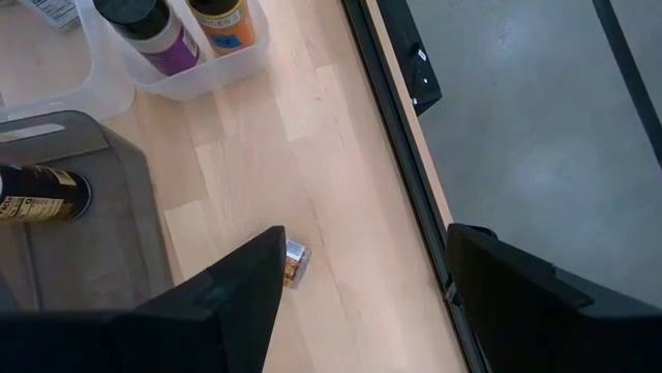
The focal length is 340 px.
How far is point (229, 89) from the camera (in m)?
0.35
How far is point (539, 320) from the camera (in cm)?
6.3
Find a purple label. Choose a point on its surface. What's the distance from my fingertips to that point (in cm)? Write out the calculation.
Where the fingertips would meet: pixel (361, 244), depth: about 10.9 cm
Purple label: pixel (173, 60), depth: about 29.5 cm
Ahead = object depth - fingertip depth = 29.5 - 10.9 = 18.6 cm
Right of the fingertips: about -14.7 cm
Down from the fingertips: about -12.9 cm
Straight-line distance = sqrt(ahead^2 + right^2 + down^2) = sqrt(18.6^2 + (-14.7)^2 + (-12.9)^2) = 27.0 cm
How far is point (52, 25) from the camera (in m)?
0.32
